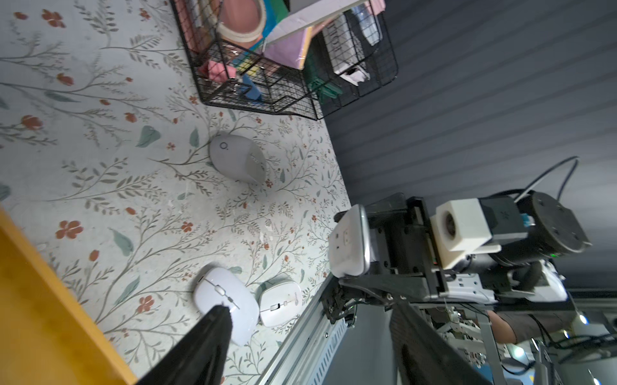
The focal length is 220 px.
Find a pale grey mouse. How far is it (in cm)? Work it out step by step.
Location: (239, 158)
Edge pixels: (208, 150), (266, 165)
Apparent size = sqrt((266 - 208)^2 + (165 - 150)^2) = 60 px
Actual size: about 9.5 cm
Distance from the camera = focal length * actual size / apparent size = 220 * 9.5 / 60 = 34.8 cm
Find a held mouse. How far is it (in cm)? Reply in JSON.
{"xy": [348, 247], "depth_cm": 19.9}
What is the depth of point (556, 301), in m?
0.281
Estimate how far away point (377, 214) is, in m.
0.235
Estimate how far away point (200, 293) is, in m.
0.261
